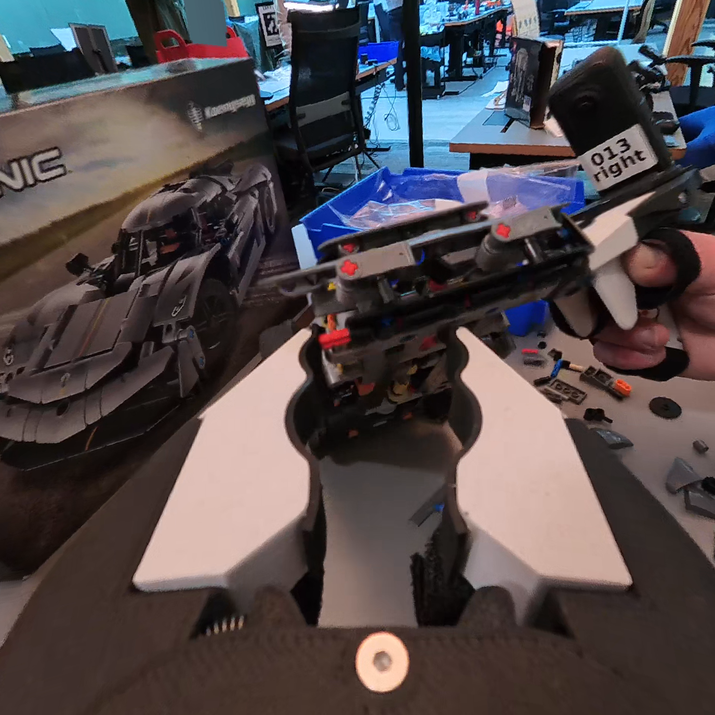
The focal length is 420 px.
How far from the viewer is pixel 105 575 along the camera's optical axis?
0.064 metres

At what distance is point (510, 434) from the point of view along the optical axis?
8.5cm

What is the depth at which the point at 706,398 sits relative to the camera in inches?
13.74

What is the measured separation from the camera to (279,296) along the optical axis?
0.500 metres

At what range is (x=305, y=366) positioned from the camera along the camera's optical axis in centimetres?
11.3

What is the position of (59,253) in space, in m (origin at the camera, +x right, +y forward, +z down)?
(-0.192, 0.288, -0.066)

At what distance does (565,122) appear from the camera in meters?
0.271

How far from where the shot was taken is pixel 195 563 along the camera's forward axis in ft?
0.211

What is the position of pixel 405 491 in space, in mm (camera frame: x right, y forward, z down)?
(38, 324, 107)

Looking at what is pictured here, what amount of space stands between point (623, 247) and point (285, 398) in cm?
18.7

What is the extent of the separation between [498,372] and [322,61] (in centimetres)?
238.0

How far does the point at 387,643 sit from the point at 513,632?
0.052 feet

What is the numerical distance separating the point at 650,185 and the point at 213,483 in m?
0.274

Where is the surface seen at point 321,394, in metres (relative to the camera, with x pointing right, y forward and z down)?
(-0.015, 0.180, 0.016)

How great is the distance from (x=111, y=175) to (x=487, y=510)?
0.341 meters

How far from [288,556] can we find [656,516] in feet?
0.204

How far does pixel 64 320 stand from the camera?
299 mm

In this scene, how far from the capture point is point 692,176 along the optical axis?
214mm
